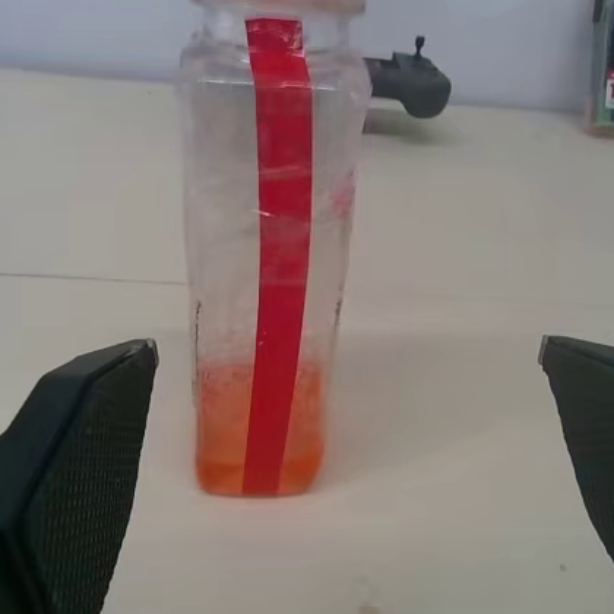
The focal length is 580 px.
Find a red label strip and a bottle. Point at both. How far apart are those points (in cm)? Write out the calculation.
Red label strip: pixel (275, 40), depth ≈ 13.6 cm
Bottle: pixel (275, 86), depth ≈ 13.2 cm
Offset across the image ≈ 1.3 cm
Depth offset = 13.6 - 13.2 = 0.4 cm
Total distance = sqrt(offset across the image^2 + depth offset^2) = sqrt(1.3^2 + 0.4^2) = 1.4 cm
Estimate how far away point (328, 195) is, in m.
0.145
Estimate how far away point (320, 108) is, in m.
0.135
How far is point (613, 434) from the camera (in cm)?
8.1
